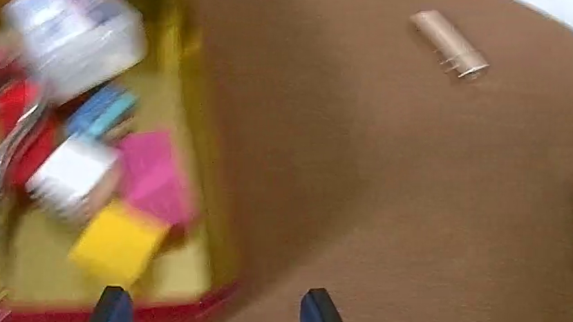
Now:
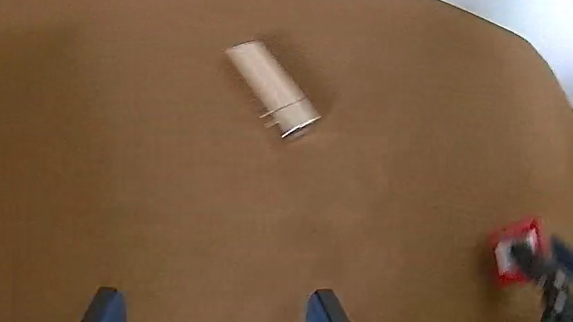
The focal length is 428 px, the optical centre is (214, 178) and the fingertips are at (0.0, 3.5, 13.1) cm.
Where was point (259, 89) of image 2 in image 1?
[439, 42]
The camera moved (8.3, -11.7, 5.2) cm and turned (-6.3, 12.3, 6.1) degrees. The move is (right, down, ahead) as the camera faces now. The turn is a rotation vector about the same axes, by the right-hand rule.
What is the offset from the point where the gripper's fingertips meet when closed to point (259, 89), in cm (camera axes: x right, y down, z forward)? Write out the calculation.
In image 1: (439, 42)
Lens distortion: too large to triangulate
Depth by eye ≈ 29.9 cm
Right of the camera ≈ 3.2 cm
Down from the camera ≈ -6.4 cm
Offset = (right, down, depth) − fingertips = (3.2, -6.4, 29.9) − (0.0, 3.5, 13.1) = (3.2, -9.9, 16.8) cm
Between the fingers? no
